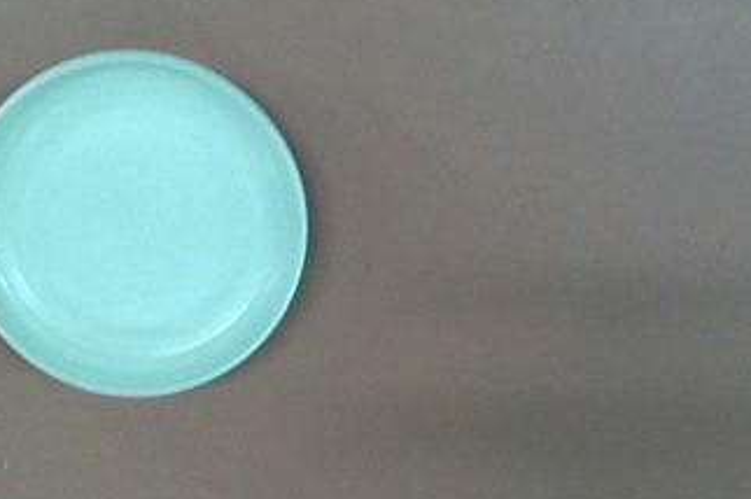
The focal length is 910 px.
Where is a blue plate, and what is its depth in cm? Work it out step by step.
Position in the image: (134, 201)
Endpoints: (132, 52), (132, 395)
Span in the image = 395 − 52 = 343 px
Real span ≈ 20.0 cm
Depth = focal length × real span / span in the image = 910 × 20.0 / 343 = 53.1 cm
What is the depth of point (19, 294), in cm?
54.0
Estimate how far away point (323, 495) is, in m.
0.584
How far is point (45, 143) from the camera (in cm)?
52.0
